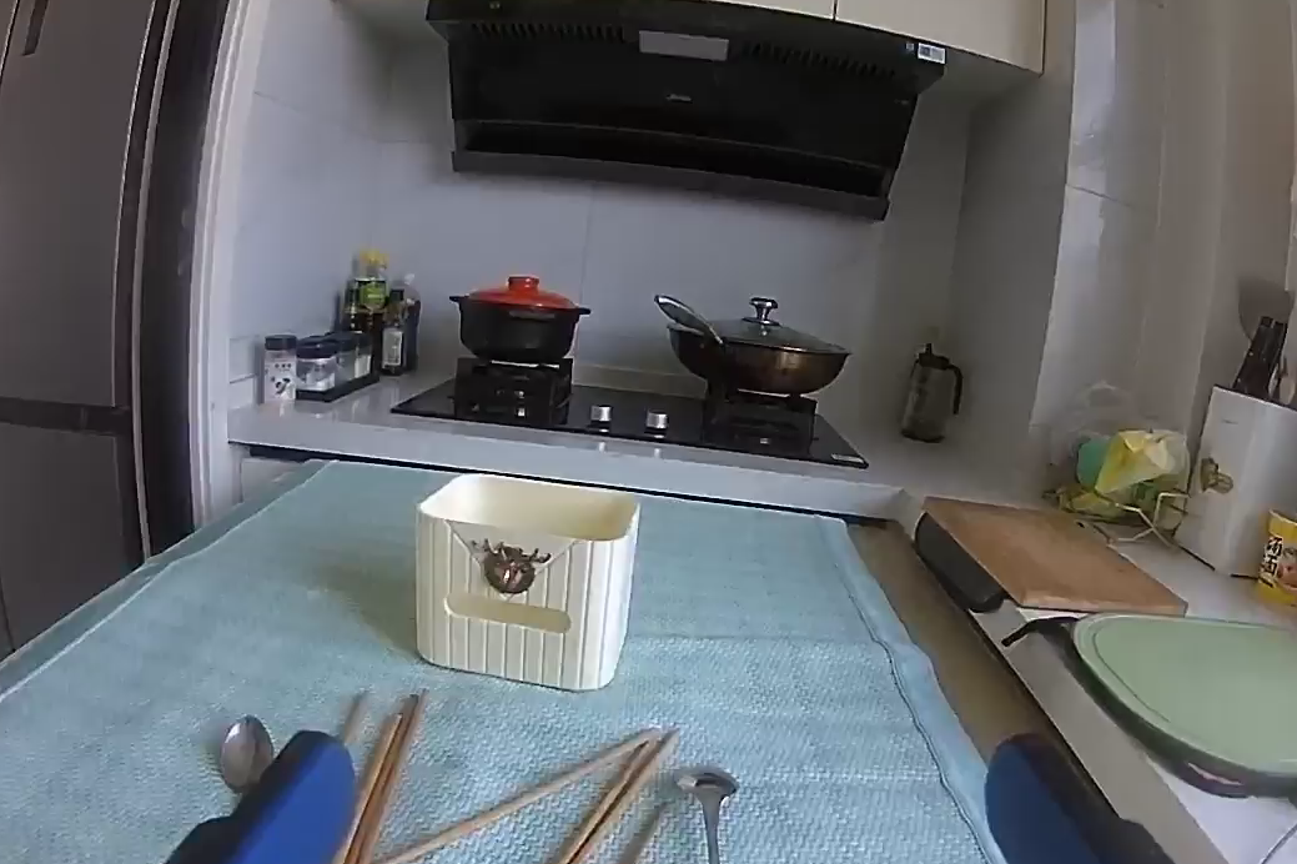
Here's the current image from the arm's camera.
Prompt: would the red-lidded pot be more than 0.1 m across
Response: yes

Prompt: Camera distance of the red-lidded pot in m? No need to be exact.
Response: Close to 1.3 m.

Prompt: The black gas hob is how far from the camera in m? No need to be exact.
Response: Roughly 1.3 m.

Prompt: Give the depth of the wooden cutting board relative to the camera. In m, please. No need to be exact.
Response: The depth is 0.8 m.

